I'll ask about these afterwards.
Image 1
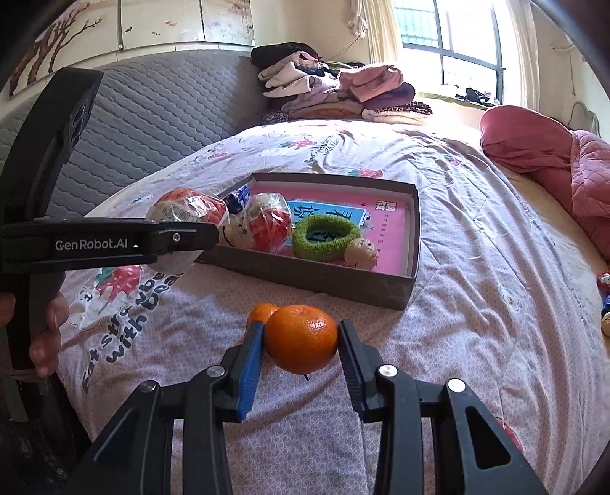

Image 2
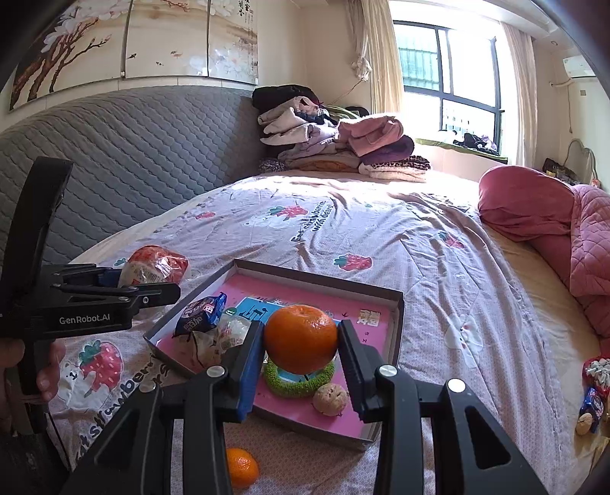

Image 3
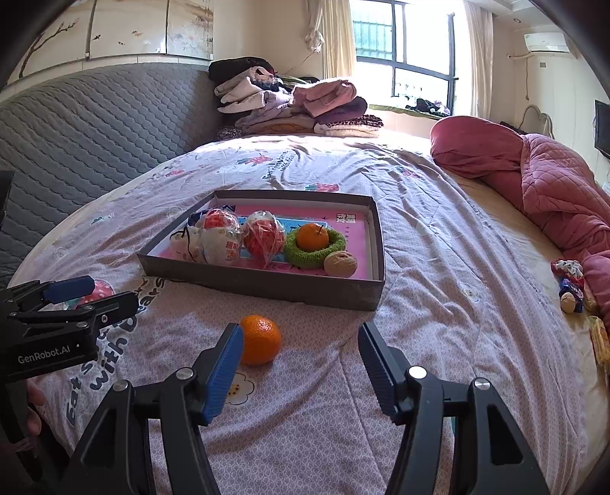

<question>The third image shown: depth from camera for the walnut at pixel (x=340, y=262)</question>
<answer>23.4 centimetres</answer>
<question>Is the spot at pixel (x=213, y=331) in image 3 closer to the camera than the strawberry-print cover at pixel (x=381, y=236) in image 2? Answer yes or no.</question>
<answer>yes</answer>
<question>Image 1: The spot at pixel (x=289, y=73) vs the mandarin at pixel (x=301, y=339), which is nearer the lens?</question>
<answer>the mandarin at pixel (x=301, y=339)</answer>
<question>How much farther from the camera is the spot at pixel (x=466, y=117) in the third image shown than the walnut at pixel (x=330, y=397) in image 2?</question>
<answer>36.9 centimetres</answer>
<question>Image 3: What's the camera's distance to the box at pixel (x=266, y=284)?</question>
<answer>22.8 centimetres</answer>
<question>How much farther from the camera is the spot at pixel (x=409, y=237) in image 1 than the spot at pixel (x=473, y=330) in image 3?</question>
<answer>6.9 centimetres</answer>
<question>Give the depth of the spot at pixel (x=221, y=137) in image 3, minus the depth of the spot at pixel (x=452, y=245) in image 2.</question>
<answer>73.1 centimetres</answer>
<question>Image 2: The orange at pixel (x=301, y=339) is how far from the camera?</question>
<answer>10.5 centimetres</answer>
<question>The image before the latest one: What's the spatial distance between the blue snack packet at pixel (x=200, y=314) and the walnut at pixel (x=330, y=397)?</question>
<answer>17.4 centimetres</answer>
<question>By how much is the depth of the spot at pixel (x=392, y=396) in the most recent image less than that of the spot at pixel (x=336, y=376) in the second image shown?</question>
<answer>17.5 centimetres</answer>
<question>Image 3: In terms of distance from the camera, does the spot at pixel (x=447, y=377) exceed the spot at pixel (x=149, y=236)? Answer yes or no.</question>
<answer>no</answer>
